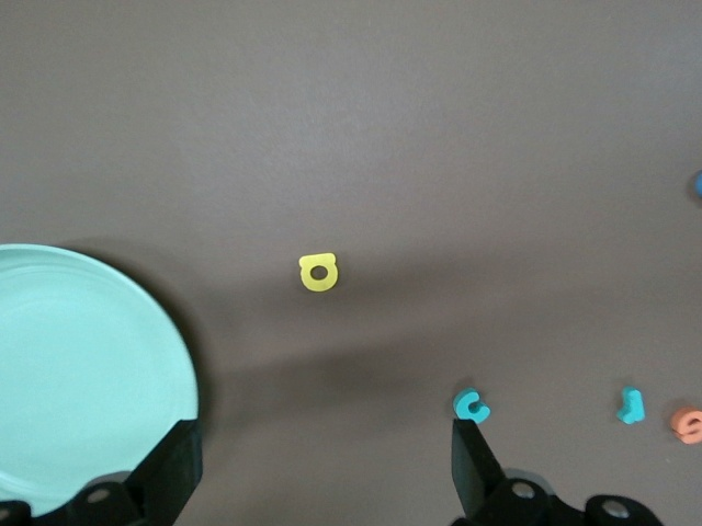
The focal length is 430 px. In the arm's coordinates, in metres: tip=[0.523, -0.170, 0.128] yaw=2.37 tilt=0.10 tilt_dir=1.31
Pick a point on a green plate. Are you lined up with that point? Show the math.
Green plate: at (99, 382)
Going straight down, the gripper lands at: (330, 325)
Gap right in the picture ≈ -0.157 m
Gap up in the picture ≈ -0.033 m
Picture right, in the arm's axes = (cos(yaw), sin(yaw)) = (cos(2.37), sin(2.37)) = (-0.717, 0.697)
Picture up, in the arm's axes = (-sin(yaw), cos(yaw)) = (-0.697, -0.717)
Move = gap right × picture right + gap up × picture up = -0.157 × (-0.717, 0.697) + (-0.033) × (-0.697, -0.717) = (0.136, -0.086) m
Target = tip + move = (0.523, -0.170) + (0.136, -0.086) = (0.659, -0.256) m
Length of the move = √(0.136² + (-0.086)²) = 0.161 m
Lined up (within 0.02 m)? 0.161 ≥ 0.02, so no
